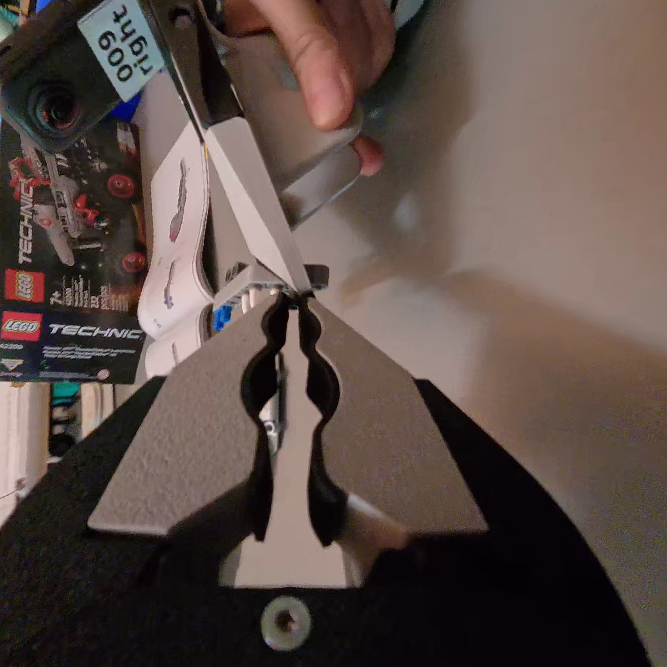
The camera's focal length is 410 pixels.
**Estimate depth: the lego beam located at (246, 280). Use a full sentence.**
The range from the camera to the lego beam located at (246, 280) is 0.154 metres.

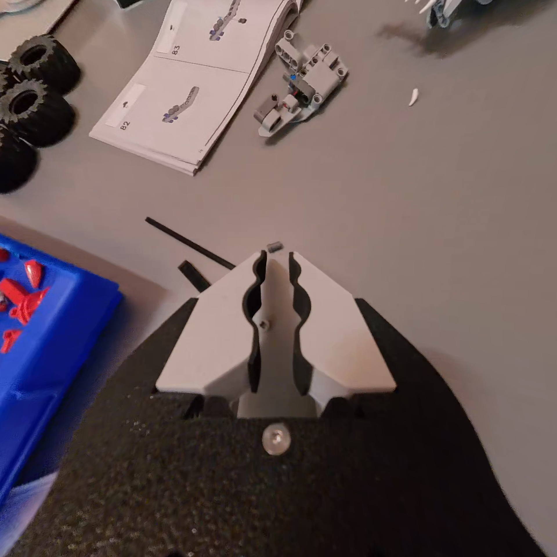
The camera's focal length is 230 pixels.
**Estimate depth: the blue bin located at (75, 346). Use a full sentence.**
The range from the camera to the blue bin located at (75, 346) is 0.131 metres.

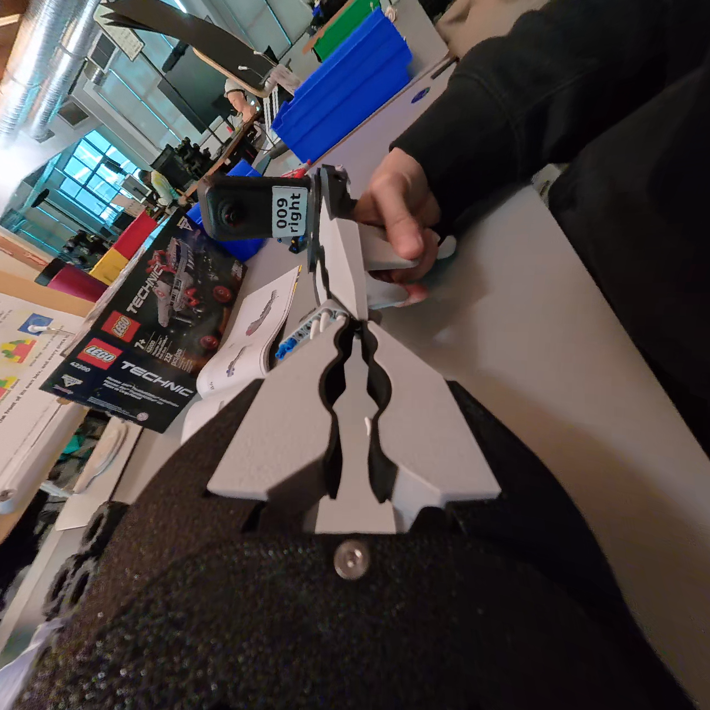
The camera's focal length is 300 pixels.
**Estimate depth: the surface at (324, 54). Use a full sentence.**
The range from the camera to the surface at (324, 54) is 1.269 metres.

